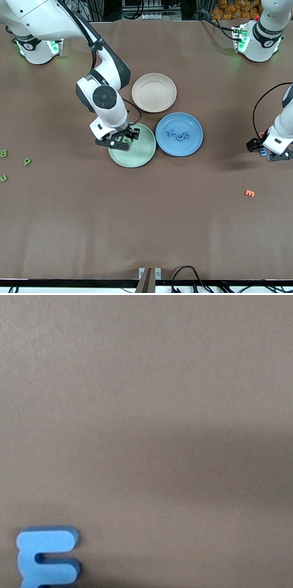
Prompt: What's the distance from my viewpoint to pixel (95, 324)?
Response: 19.4 cm

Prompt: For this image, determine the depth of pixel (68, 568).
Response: 19.9 cm

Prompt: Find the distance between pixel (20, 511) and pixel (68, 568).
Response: 3.1 cm

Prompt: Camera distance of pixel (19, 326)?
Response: 19.4 cm

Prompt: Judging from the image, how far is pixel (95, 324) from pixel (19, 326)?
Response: 3.1 cm

